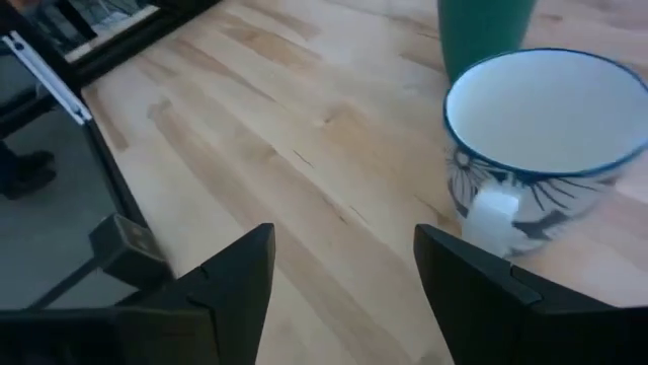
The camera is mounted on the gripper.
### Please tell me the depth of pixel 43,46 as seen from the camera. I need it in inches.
I'd say 19.0 inches.

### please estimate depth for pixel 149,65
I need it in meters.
Close to 0.517 meters.

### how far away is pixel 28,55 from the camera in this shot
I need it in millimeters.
It's 456 millimeters away.

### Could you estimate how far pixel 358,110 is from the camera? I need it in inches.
Close to 13.1 inches.

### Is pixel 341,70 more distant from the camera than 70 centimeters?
No.

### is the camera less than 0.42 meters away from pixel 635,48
Yes.

